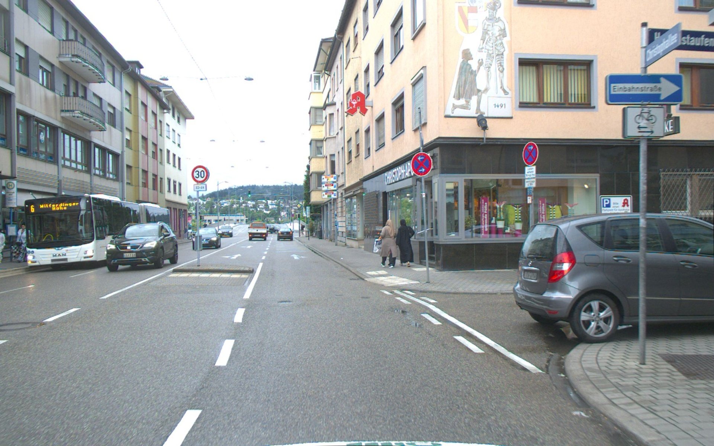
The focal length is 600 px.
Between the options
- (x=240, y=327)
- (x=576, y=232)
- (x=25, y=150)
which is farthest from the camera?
(x=25, y=150)

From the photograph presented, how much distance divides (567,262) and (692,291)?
1.64m

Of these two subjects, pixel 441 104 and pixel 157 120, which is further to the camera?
pixel 157 120

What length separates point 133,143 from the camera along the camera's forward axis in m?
51.3

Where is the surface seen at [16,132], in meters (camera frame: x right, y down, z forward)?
(-14.59, -3.48, 25.29)

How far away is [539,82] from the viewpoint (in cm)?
1874

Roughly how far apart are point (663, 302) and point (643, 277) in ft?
2.82

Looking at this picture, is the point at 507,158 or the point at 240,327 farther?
the point at 507,158

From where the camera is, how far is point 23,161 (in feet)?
94.9

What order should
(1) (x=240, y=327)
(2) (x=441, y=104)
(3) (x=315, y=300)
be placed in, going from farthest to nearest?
(2) (x=441, y=104)
(3) (x=315, y=300)
(1) (x=240, y=327)

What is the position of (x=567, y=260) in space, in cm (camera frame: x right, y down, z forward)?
(263, 51, 772)

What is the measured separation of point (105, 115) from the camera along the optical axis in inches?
1544

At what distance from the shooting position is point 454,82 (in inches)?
712

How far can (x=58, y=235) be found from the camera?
24792 mm

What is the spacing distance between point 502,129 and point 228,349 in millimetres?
13163

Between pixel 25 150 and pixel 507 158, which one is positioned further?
pixel 25 150

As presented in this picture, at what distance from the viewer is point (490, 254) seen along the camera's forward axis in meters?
18.2

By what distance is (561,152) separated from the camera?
18746 millimetres

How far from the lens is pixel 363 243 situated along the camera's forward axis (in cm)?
3658

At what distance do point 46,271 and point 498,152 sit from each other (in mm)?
17618

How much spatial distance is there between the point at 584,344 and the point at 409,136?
1544 centimetres

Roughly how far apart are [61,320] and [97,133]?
3495 centimetres

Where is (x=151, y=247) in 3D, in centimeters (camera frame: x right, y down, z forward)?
(-741, 94, 2108)
